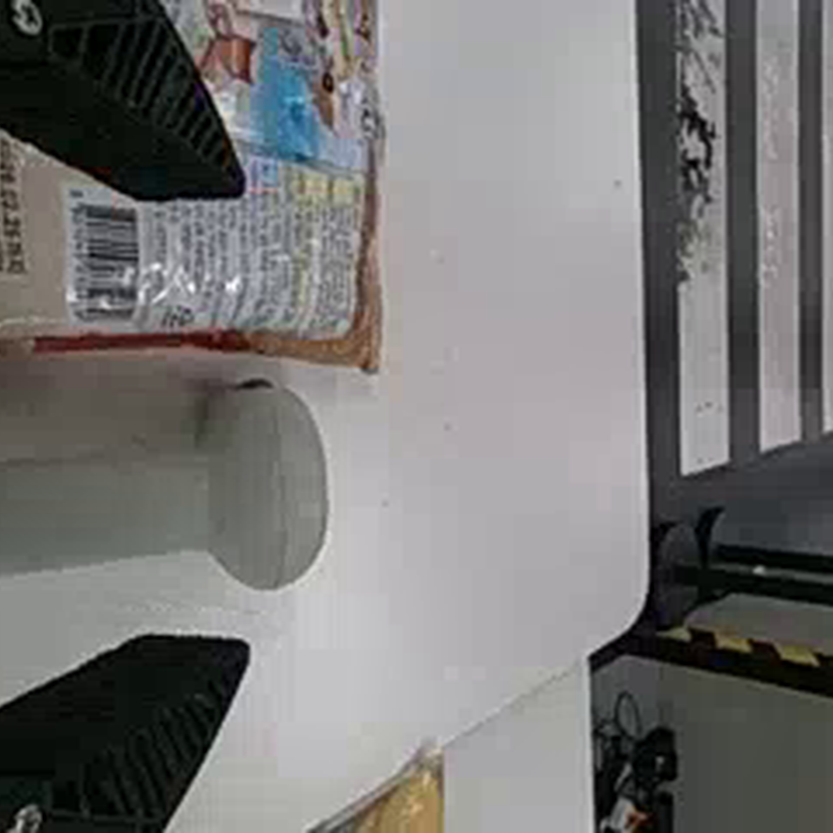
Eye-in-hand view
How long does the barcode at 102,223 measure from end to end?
Around 31 millimeters.
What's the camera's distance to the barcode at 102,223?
Around 205 millimeters.
